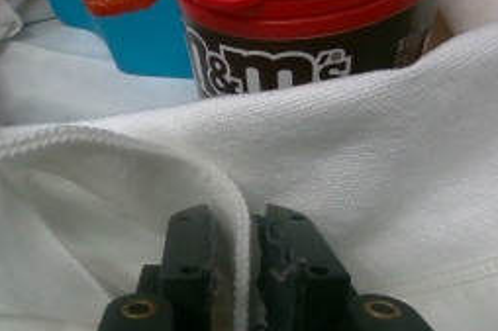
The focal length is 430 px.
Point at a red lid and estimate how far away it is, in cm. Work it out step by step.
Pixel: (248, 14)
Edge pixels: (185, 14), (393, 14)
Size in the image = 393 − 185 = 208 px
Actual size ≈ 4.4 cm
Distance = focal length × actual size ÷ size in the image = 430 × 4.4 ÷ 208 = 9.1 cm
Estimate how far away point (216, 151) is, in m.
0.09
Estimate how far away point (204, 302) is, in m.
0.07
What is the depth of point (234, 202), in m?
0.09
